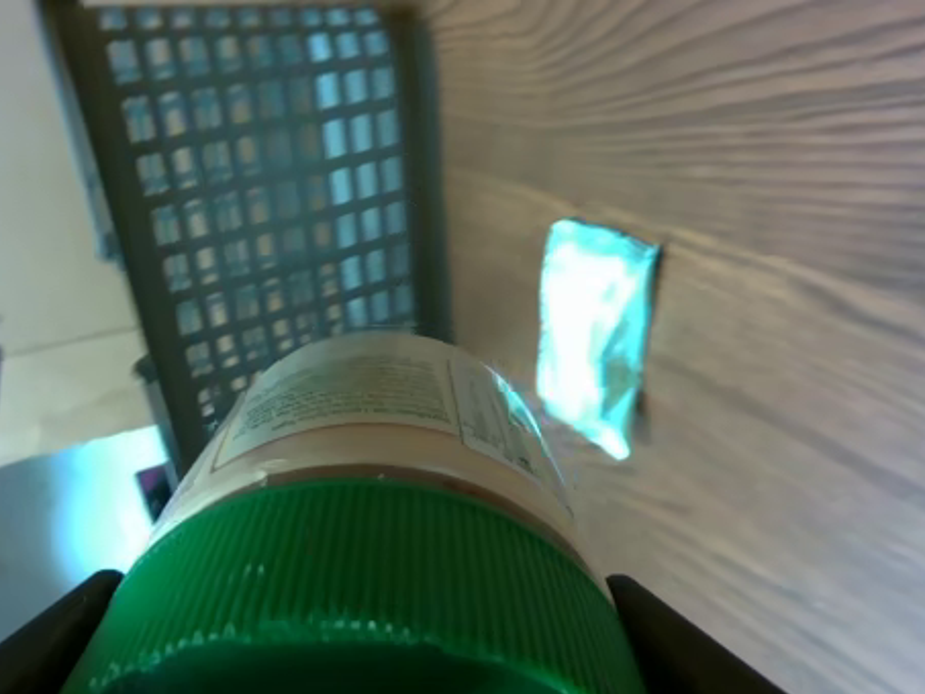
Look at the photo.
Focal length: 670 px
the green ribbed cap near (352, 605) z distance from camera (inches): 2.3
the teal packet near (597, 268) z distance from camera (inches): 14.8
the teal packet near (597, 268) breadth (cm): 6.4
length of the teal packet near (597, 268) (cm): 12.5
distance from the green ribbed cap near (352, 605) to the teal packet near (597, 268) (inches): 13.8
